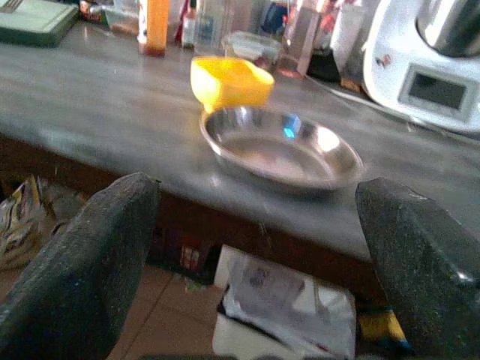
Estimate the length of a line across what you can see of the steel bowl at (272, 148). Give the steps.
Real size ≈ 15.0 cm
Opposite edges: (204, 136), (362, 165)
Size in pixels = √((362 - 204)² + (165 - 136)²) = 161 px
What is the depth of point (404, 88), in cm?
57.6
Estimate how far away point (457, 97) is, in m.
0.562
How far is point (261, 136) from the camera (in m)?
0.333
